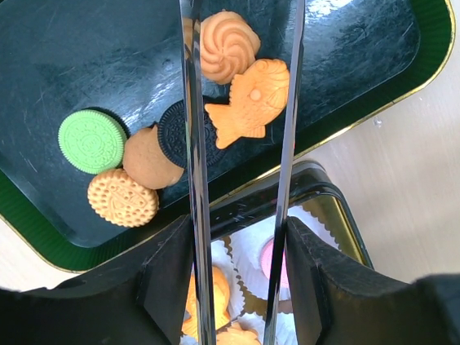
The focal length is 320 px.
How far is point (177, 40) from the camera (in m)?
0.20
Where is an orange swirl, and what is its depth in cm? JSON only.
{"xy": [230, 45], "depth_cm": 18.5}
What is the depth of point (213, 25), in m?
0.18
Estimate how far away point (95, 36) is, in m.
0.20
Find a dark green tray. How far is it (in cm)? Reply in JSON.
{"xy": [430, 0], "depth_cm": 18.0}
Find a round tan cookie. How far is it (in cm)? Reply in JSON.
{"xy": [117, 198], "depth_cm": 22.0}
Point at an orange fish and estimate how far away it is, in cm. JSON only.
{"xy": [259, 90], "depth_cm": 18.9}
